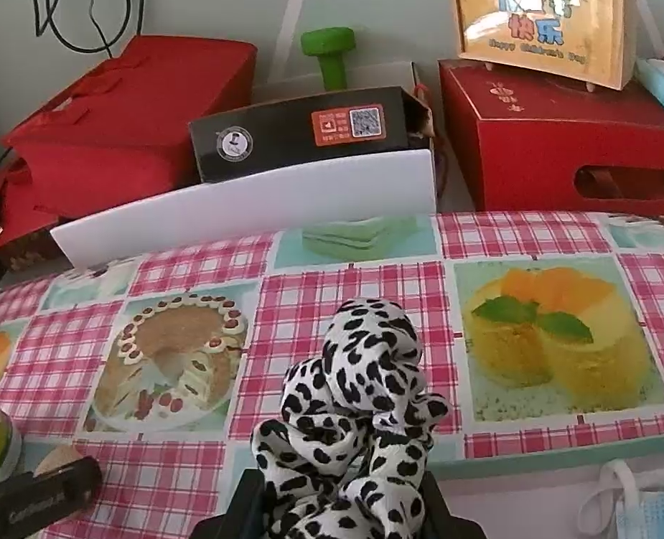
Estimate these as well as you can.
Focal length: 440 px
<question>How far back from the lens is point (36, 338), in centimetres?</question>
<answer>31.9 centimetres.</answer>
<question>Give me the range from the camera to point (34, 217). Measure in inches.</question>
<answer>It's 17.6 inches away.</answer>
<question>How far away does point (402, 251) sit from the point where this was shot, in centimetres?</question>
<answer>29.0 centimetres or so.</answer>
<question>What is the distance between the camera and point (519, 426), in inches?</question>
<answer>It's about 7.3 inches away.</answer>
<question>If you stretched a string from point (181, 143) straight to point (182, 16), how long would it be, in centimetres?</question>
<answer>I get 32.0 centimetres.</answer>
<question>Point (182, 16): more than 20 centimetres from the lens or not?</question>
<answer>Yes.</answer>
